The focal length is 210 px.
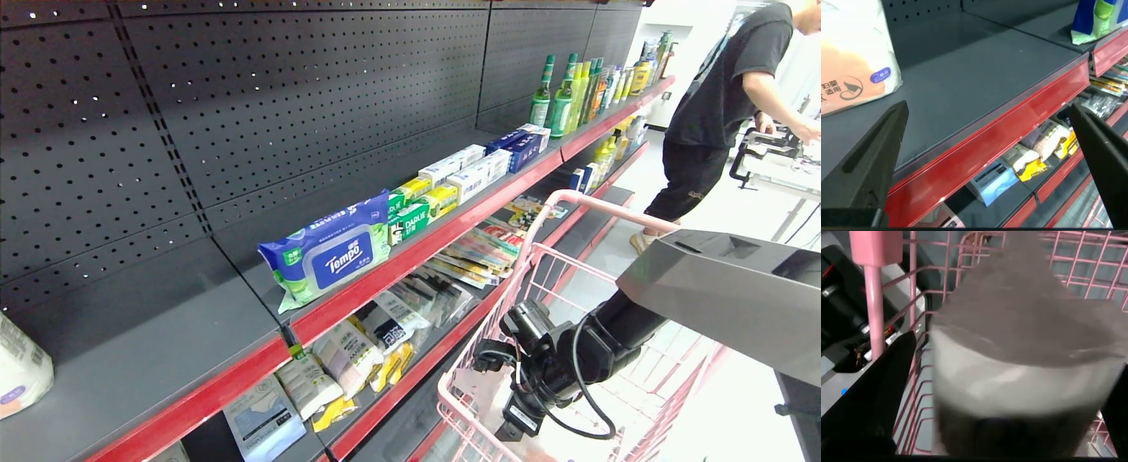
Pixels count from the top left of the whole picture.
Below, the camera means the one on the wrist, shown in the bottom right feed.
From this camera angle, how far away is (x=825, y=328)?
24.62 inches

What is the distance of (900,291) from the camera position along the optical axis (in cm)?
58.6

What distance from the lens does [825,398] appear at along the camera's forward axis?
0.753 m

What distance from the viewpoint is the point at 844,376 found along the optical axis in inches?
28.51

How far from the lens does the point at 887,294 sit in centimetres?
59.8

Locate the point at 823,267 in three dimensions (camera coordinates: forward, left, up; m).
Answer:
(0.582, 0.414, 0.217)

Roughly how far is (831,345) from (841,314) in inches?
3.68

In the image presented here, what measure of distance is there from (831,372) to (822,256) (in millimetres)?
386

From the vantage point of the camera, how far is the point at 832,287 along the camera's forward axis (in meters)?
0.606

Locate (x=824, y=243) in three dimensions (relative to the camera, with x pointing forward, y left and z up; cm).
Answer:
(53.2, 37.6, 25.8)

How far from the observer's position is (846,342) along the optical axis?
2.115 feet

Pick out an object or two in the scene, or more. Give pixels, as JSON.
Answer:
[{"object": "soft pack", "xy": [1031, 379]}]

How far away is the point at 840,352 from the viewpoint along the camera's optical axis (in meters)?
0.785
